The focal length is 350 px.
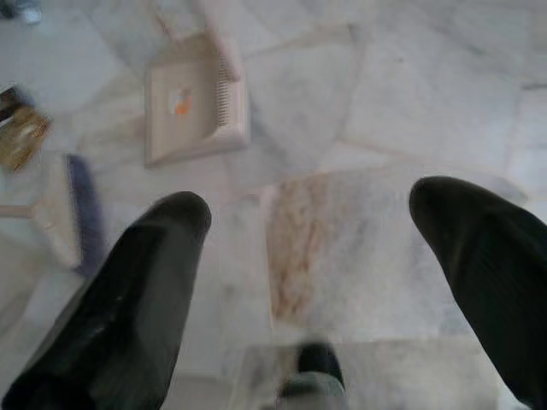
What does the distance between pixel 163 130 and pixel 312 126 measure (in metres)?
0.340

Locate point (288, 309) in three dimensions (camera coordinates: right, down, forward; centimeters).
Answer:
(2.7, 20.3, 64.0)

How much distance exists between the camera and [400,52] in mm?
779

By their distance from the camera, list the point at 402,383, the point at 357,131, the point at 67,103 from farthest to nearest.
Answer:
the point at 67,103 > the point at 357,131 > the point at 402,383

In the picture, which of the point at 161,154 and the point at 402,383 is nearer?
the point at 402,383

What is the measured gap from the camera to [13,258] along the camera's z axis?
0.804 metres

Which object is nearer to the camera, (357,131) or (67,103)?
(357,131)

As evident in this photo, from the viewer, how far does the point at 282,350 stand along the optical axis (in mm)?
623

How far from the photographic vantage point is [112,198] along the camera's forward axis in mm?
787

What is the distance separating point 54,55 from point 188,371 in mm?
829

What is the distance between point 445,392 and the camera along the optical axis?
570 millimetres

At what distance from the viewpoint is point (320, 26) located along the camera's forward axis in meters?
0.814

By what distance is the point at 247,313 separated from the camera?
0.648 metres

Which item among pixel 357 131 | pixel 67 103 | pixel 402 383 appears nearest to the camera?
pixel 402 383

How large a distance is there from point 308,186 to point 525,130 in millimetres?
442

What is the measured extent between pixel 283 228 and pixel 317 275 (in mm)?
111

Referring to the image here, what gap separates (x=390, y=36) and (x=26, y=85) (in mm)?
897

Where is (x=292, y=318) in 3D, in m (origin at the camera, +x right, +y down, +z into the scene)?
(0.035, 0.217, 0.635)

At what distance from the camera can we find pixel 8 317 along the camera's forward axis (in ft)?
2.571

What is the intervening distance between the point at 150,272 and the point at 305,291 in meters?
0.606

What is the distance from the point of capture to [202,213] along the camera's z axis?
101 millimetres

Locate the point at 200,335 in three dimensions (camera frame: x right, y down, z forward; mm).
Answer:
(-138, 255, 651)
